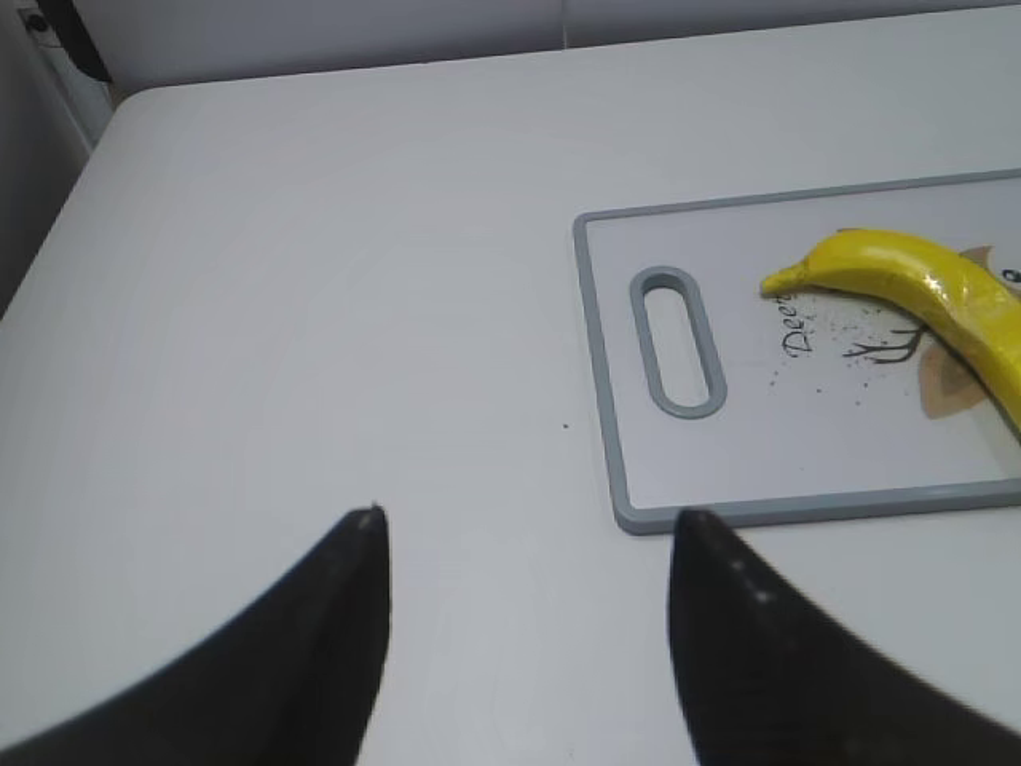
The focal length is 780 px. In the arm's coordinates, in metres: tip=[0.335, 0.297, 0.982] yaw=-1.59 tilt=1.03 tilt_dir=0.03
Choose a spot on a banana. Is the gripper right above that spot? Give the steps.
Banana: at (934, 296)
Where the gripper would land: below the image
Gap right in the image ≈ 0.198 m
Gap up in the image ≈ 0.230 m
Image right, in the arm's axes = (cos(yaw), sin(yaw)) = (cos(-1.59), sin(-1.59)) = (-0.019, -1.000)
Image up, in the arm's axes = (-sin(yaw), cos(yaw)) = (1.000, -0.019)
Move = gap right * image right + gap up * image up = 0.198 * (-0.019, -1.000) + 0.230 * (1.000, -0.019) = (0.226, -0.202) m
New position = tip + move = (0.335, 0.297) + (0.226, -0.202) = (0.561, 0.095) m
Distance to move = sqrt(0.226^2 + (-0.202)^2) = 0.303 m
Lined up (within 0.02 m)? 0.303 >= 0.02, so no
